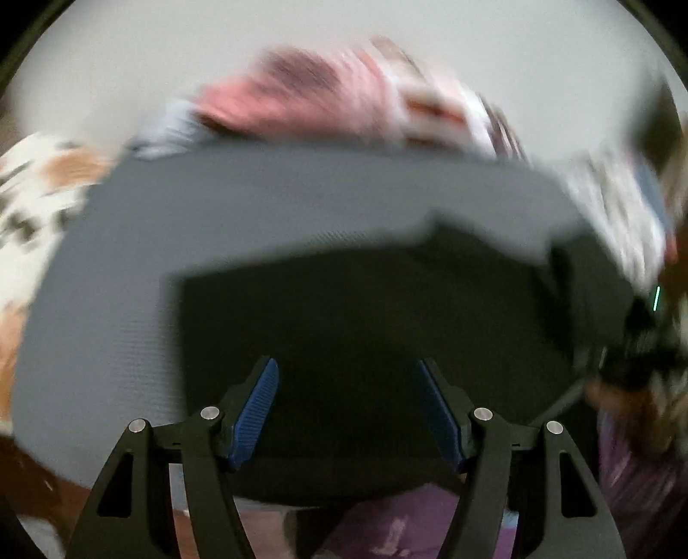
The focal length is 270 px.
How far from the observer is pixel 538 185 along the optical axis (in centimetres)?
50.1

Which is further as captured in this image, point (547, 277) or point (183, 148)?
point (183, 148)

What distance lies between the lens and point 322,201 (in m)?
0.313

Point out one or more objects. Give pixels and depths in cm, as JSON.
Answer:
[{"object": "grey mat", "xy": [266, 194], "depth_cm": 31.0}, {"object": "black pants", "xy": [365, 318], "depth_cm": 20.6}]

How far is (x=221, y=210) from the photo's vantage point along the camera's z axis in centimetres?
28.4

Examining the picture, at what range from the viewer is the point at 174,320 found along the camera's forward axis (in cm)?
19.8

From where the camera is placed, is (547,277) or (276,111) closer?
(547,277)

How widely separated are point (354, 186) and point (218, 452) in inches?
13.44

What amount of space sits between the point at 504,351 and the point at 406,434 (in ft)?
0.388

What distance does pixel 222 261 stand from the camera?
0.241 m

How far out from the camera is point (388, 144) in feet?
1.411

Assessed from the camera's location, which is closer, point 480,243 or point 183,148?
point 480,243

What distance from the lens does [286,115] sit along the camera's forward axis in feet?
1.180

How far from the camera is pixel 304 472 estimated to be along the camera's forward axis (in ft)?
0.476

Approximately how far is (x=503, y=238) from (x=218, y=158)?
45.7cm

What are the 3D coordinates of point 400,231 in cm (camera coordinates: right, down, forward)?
(6.4, -6.9, 29.9)

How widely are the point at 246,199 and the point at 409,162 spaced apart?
0.279 metres

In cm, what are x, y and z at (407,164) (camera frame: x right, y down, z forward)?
(10.6, -21.4, 40.6)
